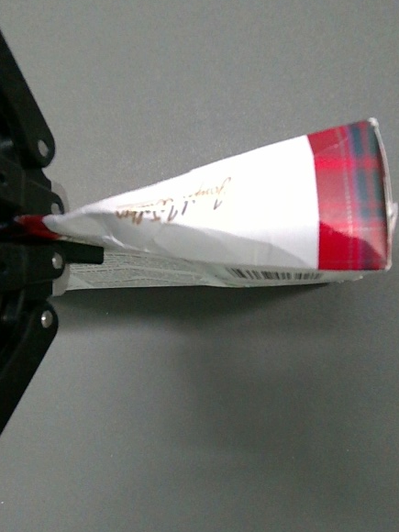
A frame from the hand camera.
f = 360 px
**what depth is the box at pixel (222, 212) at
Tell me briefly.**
Approximately 9.6 cm.

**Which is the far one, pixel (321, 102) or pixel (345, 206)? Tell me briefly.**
Pixel (321, 102) sits farther back.

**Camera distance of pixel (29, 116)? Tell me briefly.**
Its depth is about 10.2 cm.

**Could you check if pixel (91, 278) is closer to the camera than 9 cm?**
no

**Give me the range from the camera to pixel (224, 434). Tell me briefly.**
Somewhere near 19.8 cm.

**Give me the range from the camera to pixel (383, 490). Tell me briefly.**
About 18.0 cm from the camera.

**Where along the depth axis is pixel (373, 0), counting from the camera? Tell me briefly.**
Depth: 19.0 cm.

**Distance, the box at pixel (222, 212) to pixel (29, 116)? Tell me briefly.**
It's about 6.3 cm.

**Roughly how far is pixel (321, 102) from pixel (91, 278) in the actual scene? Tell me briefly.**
About 15.7 cm.

